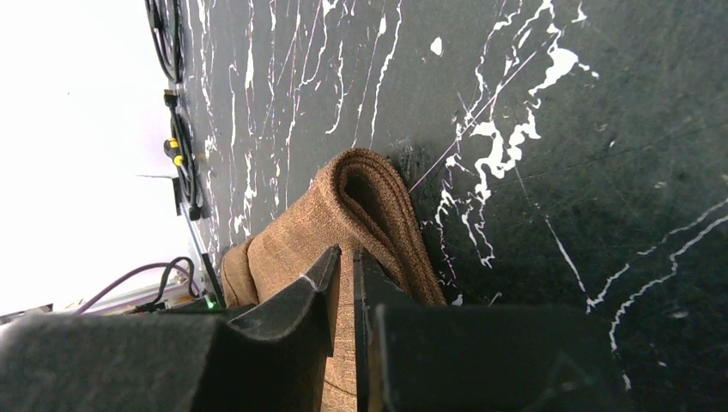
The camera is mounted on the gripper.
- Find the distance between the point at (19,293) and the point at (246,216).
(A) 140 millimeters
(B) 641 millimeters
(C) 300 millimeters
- (B)
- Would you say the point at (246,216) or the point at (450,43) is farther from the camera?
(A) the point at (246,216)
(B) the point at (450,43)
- (A)
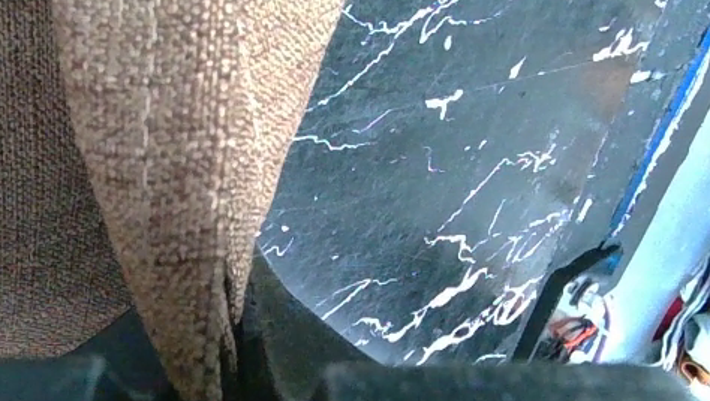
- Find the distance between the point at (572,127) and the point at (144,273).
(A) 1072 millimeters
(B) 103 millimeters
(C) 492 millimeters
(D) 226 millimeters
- (D)
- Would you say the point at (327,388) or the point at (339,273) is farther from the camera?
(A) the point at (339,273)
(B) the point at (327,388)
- (A)
